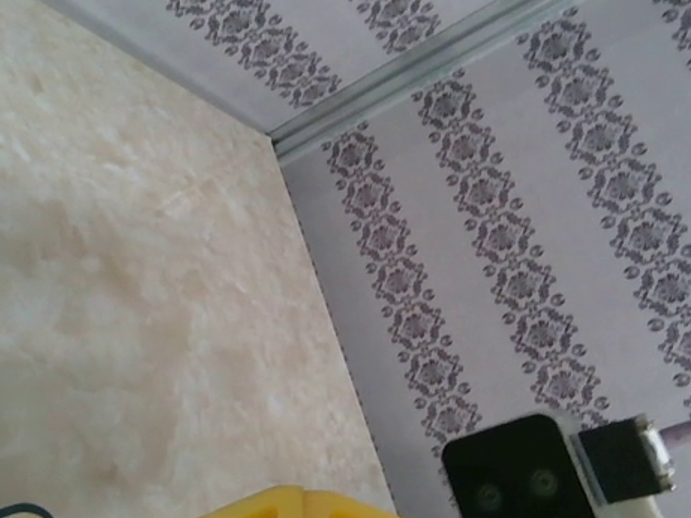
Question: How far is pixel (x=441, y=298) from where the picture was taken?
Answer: 0.720m

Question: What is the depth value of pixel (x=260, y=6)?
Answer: 0.586m

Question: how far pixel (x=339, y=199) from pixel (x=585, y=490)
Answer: 0.637m

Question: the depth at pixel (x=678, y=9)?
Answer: 0.663m

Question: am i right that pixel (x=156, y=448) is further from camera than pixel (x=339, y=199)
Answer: no

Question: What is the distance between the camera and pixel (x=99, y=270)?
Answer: 0.365m

